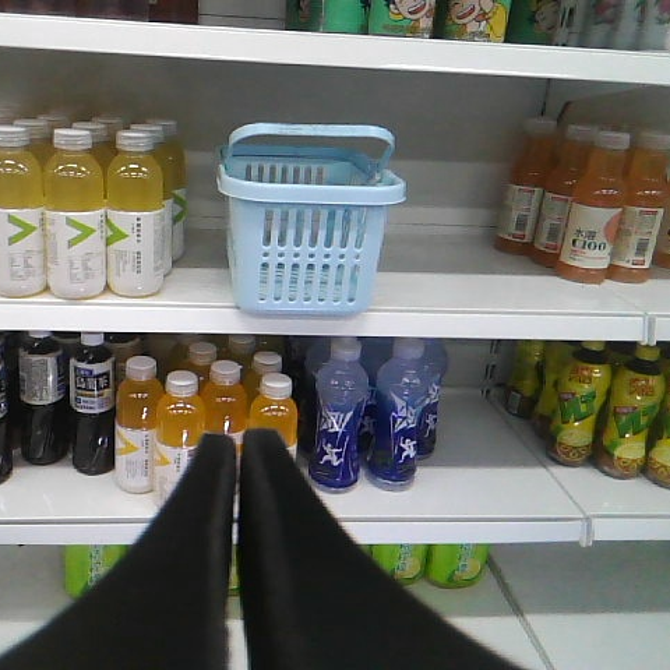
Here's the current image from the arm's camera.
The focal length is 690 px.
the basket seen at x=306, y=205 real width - 16.4 centimetres
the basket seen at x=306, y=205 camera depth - 71.7 centimetres
